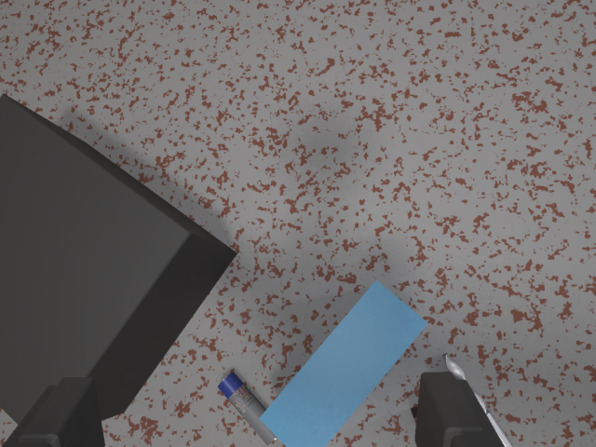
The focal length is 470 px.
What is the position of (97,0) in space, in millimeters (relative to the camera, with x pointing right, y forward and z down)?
(-174, 404, -193)

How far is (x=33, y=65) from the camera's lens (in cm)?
40.2

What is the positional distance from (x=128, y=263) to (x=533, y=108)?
0.930ft

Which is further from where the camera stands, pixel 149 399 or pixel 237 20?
pixel 237 20

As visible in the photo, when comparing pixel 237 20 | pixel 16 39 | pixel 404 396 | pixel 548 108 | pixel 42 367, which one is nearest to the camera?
pixel 42 367

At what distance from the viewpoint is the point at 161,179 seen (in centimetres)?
36.1

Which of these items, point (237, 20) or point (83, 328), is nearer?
point (83, 328)

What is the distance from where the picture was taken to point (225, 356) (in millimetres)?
326

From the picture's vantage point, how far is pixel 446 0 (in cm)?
35.0

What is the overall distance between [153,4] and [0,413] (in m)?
0.344

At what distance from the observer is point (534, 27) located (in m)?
0.334

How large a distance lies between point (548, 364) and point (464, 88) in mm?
194

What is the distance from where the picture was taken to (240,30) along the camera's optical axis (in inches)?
14.74

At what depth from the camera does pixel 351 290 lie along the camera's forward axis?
320 mm

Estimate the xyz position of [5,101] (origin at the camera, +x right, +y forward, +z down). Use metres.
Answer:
(-0.183, 0.292, -0.076)

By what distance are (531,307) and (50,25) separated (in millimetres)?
443

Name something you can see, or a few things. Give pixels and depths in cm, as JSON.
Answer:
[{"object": "battery", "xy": [246, 405], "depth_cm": 30.3}, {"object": "box", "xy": [88, 267], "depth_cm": 26.0}, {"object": "block", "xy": [344, 370], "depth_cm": 25.9}]

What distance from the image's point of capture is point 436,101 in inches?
13.23
